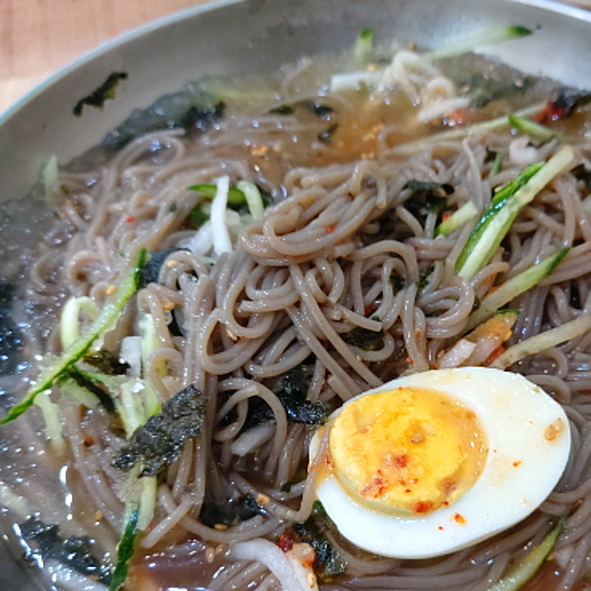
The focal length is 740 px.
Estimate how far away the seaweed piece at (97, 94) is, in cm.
23.6
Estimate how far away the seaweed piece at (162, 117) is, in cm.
24.0
